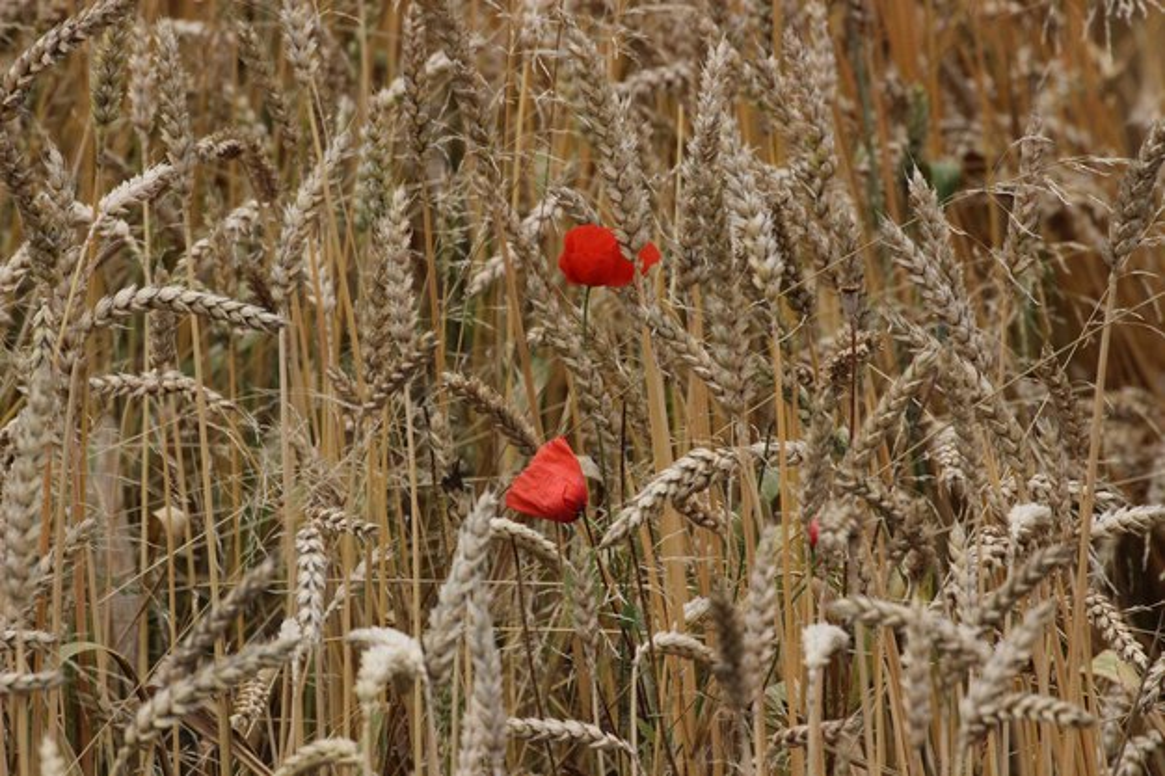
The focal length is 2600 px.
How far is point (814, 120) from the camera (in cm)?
126.9
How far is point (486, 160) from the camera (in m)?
1.324
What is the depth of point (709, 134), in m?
1.213
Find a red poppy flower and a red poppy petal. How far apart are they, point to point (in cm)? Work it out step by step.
Red poppy flower: pixel (600, 257), depth ≈ 128.5 cm
Red poppy petal: pixel (549, 484), depth ≈ 124.2 cm
Difference in the image plane ≈ 11.3 cm
Depth difference = 128.5 − 124.2 = 4.3 cm
Total distance = √(difference in the image plane² + depth difference²) = √(11.3² + 4.3²) = 12.1 cm
